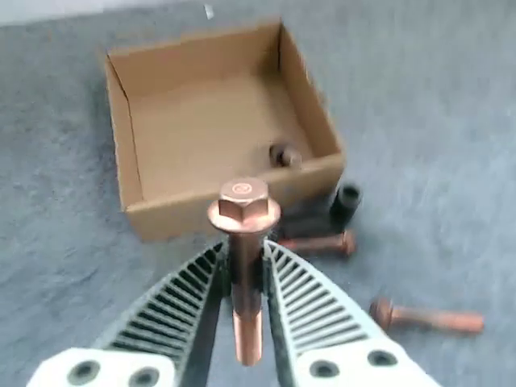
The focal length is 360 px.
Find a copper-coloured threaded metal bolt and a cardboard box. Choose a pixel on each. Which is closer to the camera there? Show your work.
Copper-coloured threaded metal bolt: pixel (343, 242), depth ≈ 25.8 cm
Cardboard box: pixel (201, 104), depth ≈ 33.6 cm
Comparison: 25.8 < 33.6
Closer: copper-coloured threaded metal bolt
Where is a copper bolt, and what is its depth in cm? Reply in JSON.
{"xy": [244, 213], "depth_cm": 10.5}
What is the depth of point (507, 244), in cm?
26.8
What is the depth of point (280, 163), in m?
0.269
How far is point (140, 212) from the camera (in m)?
0.232
